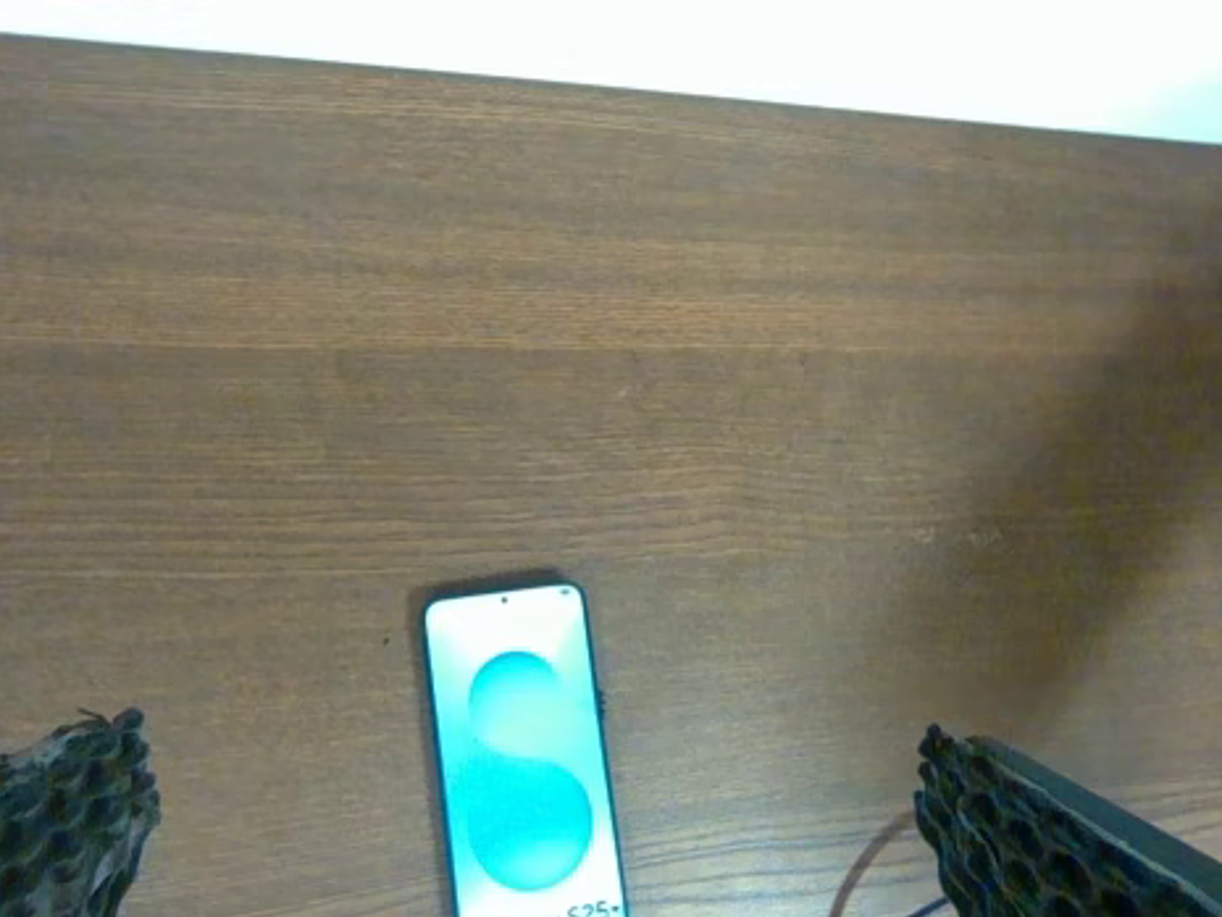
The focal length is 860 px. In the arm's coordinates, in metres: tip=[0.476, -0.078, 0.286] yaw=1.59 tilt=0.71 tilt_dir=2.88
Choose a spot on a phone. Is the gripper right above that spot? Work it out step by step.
Phone: at (529, 805)
Spot straight below the gripper: (392, 691)
Error right in the image ≈ 0.061 m
Error up in the image ≈ -0.048 m
Image right, in the arm's axes = (cos(yaw), sin(yaw)) = (cos(1.59), sin(1.59)) = (-0.019, 1.000)
Image up, in the arm's axes = (-sin(yaw), cos(yaw)) = (-1.000, -0.019)
Move = error right · image right + error up · image up = 0.061 · (-0.019, 1.000) + (-0.048) · (-1.000, -0.019) = (0.047, 0.062) m
New position = tip + move = (0.476, -0.078) + (0.047, 0.062) = (0.523, -0.016) m
Distance to move = √(0.047² + 0.062²) = 0.078 m
Lined up (within 0.02 m)? 0.078 ≥ 0.02, so no
